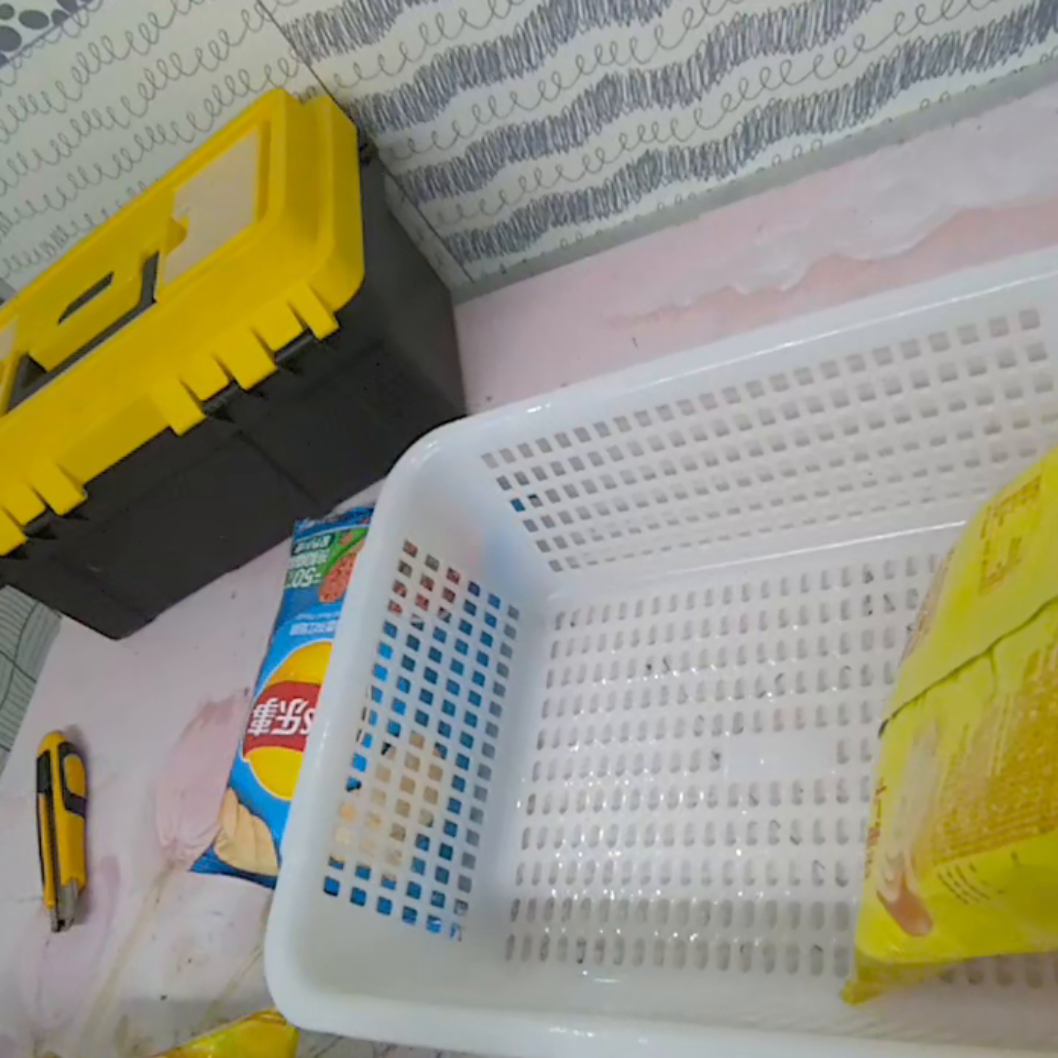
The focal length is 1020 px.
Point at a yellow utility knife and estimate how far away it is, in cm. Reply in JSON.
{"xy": [62, 771], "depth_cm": 70.8}
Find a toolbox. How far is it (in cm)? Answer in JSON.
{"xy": [214, 374], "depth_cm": 57.5}
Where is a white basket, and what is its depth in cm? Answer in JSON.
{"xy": [650, 557], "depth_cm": 52.3}
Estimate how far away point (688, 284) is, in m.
0.619
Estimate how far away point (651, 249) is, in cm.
65.2
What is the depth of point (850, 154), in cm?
61.6
